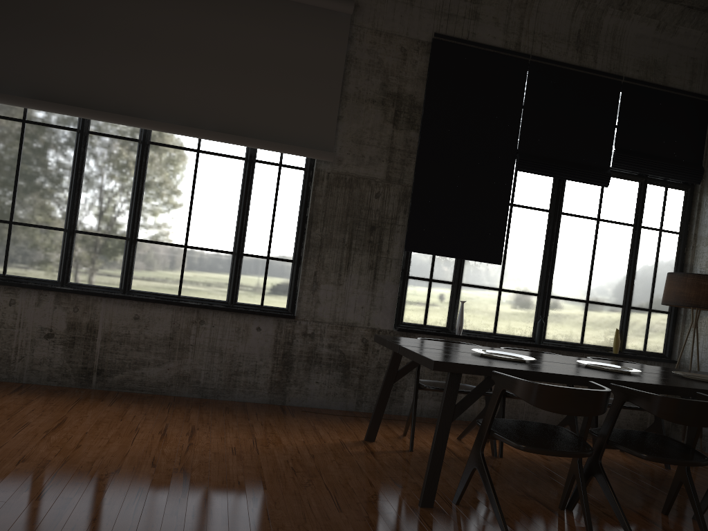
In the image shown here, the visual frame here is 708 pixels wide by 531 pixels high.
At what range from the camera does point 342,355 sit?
6.91 m

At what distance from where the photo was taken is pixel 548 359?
5.42m

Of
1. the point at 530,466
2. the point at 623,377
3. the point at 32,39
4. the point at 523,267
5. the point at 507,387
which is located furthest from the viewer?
the point at 523,267

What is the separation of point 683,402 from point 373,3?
5.23 m

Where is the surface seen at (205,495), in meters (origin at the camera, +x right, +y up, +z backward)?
(-0.93, -1.32, -3.86)

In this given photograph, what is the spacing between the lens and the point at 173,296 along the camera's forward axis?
6.58 m

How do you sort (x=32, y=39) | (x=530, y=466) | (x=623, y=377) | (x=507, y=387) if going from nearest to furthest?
1. (x=507, y=387)
2. (x=623, y=377)
3. (x=530, y=466)
4. (x=32, y=39)

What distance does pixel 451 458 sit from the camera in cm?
550

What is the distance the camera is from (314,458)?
16.3 feet

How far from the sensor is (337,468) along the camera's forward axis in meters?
4.77

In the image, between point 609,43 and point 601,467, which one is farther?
point 609,43

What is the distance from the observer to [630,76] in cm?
758

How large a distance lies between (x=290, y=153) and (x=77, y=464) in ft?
12.4

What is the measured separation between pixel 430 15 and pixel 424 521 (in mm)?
5546

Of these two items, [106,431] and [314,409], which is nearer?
[106,431]

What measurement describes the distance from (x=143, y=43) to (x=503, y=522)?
5617 mm

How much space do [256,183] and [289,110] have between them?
2.83ft

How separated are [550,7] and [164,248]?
529 cm

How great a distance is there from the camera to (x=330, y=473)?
182 inches

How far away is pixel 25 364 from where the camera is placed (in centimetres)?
620

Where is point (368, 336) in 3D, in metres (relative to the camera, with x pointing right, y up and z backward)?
(0.16, -0.58, -6.97)

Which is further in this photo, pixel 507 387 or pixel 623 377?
pixel 623 377

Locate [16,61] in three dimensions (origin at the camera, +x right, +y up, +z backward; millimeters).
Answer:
(-3333, 2216, -6060)
